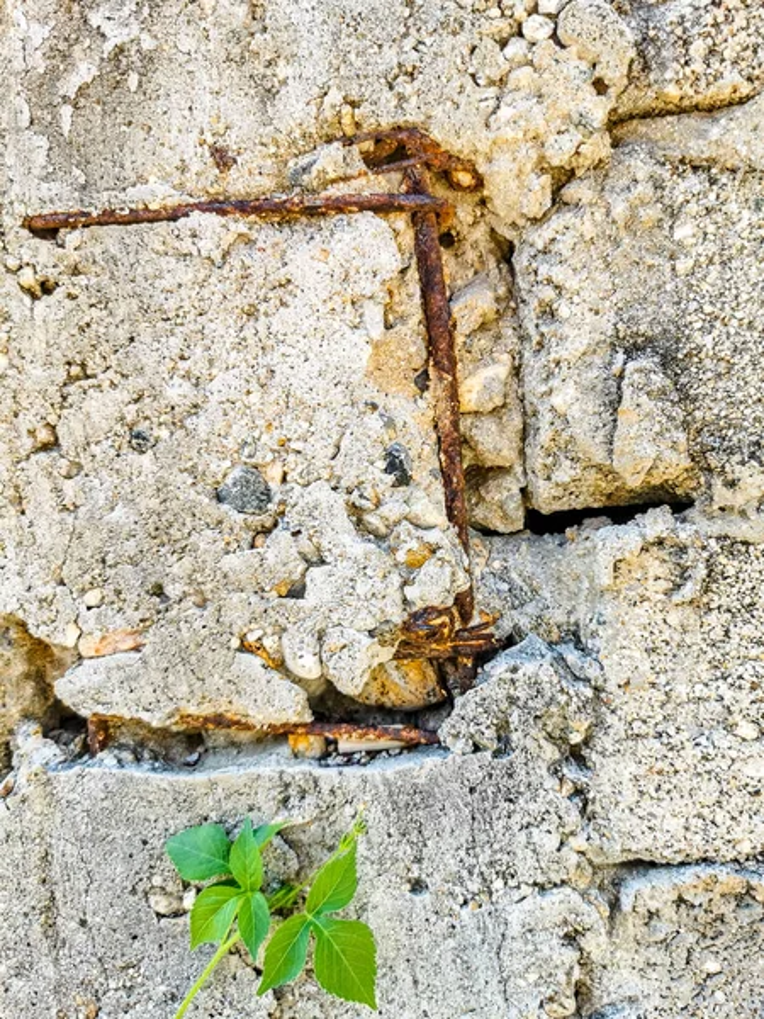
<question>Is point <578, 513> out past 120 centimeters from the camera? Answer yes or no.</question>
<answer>No</answer>
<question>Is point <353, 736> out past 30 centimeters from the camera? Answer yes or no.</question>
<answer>Yes</answer>
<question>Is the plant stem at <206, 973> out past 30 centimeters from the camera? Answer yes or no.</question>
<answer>Yes</answer>
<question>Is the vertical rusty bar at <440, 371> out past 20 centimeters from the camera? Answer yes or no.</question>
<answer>Yes</answer>
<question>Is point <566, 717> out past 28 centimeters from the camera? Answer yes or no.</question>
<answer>Yes</answer>
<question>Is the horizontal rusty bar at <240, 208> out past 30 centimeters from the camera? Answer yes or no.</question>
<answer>Yes</answer>
